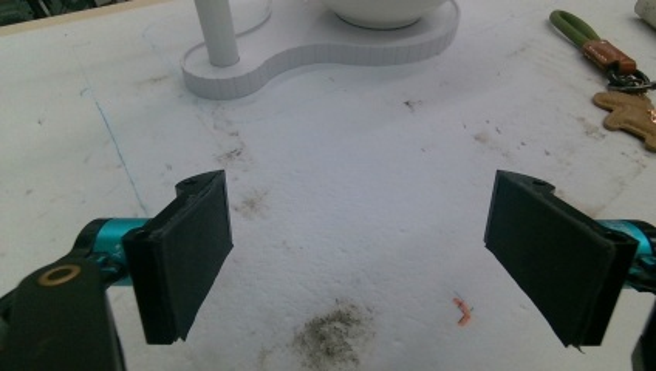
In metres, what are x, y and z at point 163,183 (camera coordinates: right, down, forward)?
(-0.087, -0.001, 0.176)

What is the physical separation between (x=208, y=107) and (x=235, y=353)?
152mm

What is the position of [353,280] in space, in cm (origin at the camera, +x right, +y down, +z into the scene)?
(1.1, 4.1, 14.3)

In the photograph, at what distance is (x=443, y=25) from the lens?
274mm

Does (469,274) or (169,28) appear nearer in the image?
(469,274)

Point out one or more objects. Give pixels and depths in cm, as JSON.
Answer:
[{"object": "keychain", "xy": [615, 73], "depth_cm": 24.5}]

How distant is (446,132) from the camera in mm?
207

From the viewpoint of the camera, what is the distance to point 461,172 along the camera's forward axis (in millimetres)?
185

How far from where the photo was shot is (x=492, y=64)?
26.1cm

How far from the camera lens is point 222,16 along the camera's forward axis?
8.04 inches

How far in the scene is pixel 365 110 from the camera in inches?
8.59

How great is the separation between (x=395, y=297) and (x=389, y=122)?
0.113 meters

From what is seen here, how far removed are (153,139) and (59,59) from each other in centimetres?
13.2

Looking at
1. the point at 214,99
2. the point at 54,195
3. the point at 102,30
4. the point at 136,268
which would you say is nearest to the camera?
the point at 136,268

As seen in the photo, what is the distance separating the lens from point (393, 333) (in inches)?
5.12

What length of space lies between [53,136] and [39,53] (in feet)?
0.363

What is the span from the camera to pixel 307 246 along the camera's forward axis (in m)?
0.153

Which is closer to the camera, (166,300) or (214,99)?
(166,300)
